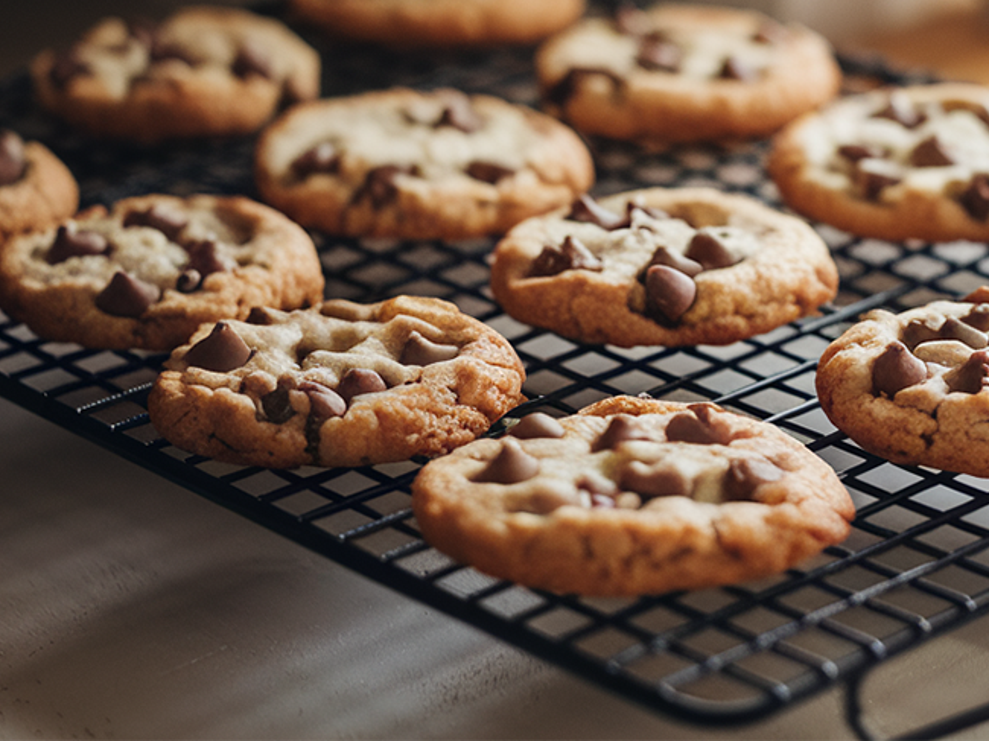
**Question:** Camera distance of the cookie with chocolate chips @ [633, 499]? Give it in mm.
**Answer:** 572 mm

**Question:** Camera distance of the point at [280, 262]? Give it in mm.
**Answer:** 655 mm

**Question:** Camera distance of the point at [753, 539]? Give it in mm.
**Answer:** 563 mm

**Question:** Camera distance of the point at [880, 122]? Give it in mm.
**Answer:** 730 mm

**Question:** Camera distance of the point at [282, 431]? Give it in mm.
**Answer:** 593 mm

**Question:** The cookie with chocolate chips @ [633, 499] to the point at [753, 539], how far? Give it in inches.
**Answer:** 1.0 in

